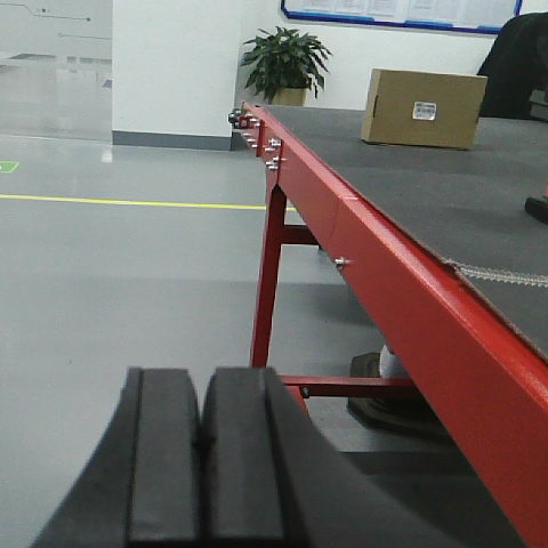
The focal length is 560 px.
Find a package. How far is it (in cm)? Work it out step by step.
Position in the image: (427, 109)
Opposite edges: (366, 105), (477, 113)
Size in pixels = √((477 − 366)² + (113 − 105)²) = 111 px
True size ≈ 22.2 cm
Depth = focal length × true size ÷ size in pixels = 560 × 22.2 ÷ 111 = 112.0 cm
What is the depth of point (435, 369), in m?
0.514
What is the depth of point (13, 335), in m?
1.770
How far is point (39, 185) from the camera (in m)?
3.197
